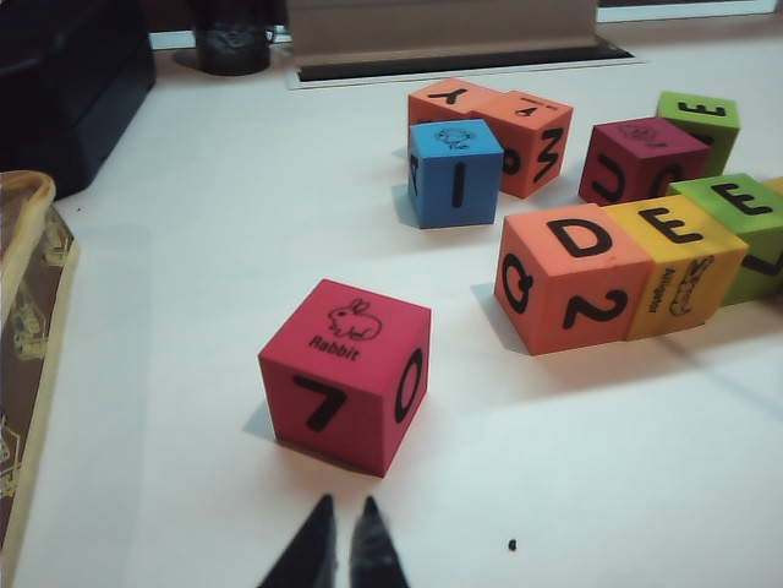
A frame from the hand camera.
[request] Determine the physical width of the orange block at column 571, row 270.
A. 3.2 inches
B. 7.9 inches
C. 5.0 inches
D. 12.6 inches
[reply] A. 3.2 inches
[request] How far off is the pink Rabbit cube from whoever took this picture?
A. 8.0 inches
B. 12.7 inches
[reply] A. 8.0 inches
